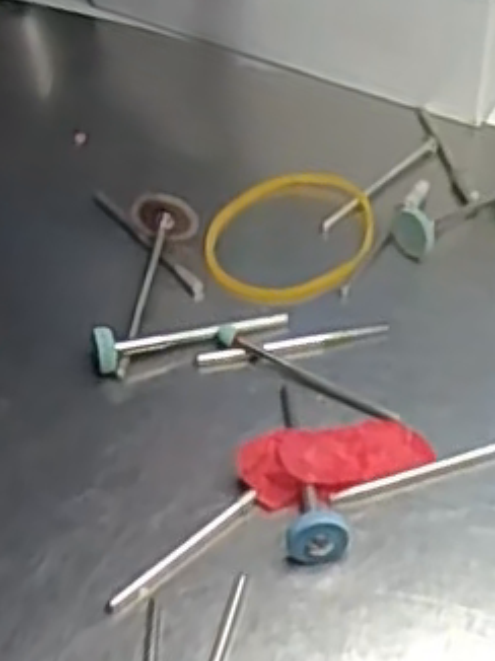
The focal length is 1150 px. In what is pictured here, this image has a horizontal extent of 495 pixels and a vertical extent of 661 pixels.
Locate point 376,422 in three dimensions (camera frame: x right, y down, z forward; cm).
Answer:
(2.7, 1.9, 23.9)

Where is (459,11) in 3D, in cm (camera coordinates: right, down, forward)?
(5.5, -8.3, 29.4)

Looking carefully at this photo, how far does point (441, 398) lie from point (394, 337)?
0.83 inches

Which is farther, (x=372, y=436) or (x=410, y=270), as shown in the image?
(x=410, y=270)

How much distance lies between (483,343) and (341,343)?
0.032 m

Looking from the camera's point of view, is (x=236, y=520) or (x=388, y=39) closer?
(x=236, y=520)

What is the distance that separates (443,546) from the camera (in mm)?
222

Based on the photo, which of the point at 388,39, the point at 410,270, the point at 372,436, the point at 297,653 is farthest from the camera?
the point at 388,39

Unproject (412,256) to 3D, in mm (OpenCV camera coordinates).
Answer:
(40, -18, 277)

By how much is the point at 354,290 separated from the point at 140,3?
0.443 feet

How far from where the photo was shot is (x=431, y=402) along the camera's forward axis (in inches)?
9.62

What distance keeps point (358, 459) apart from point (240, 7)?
157mm

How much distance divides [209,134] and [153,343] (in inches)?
4.60

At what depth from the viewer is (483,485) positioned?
22.9 centimetres

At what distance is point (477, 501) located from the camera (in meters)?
0.227

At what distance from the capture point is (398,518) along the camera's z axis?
0.741 feet

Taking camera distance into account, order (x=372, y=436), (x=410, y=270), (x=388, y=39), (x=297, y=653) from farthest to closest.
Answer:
(x=388, y=39) > (x=410, y=270) > (x=372, y=436) > (x=297, y=653)

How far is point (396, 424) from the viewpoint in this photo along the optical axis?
0.785 ft

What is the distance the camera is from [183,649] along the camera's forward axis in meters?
0.208

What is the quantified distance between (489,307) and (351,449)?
55 mm

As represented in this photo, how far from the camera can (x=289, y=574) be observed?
0.219 m

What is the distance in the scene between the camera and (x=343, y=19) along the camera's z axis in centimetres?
31.6

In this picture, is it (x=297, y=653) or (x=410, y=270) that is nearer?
(x=297, y=653)
